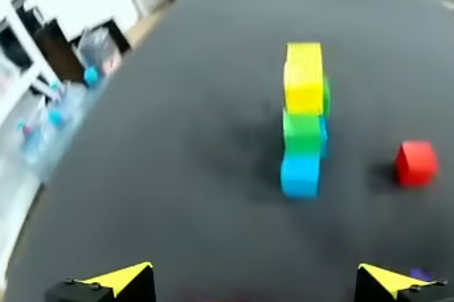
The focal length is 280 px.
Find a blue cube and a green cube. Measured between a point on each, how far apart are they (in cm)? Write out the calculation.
Blue cube: at (301, 167), depth ≈ 23.2 cm
Green cube: at (301, 130), depth ≈ 21.9 cm
Difference across the image ≈ 3.0 cm
Depth difference = 23.2 − 21.9 = 1.3 cm
Total distance = √(difference across the image² + depth difference²) = √(3.0² + 1.3²) = 3.3 cm
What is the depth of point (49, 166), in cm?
103.3
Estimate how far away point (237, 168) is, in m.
0.281
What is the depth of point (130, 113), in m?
0.368
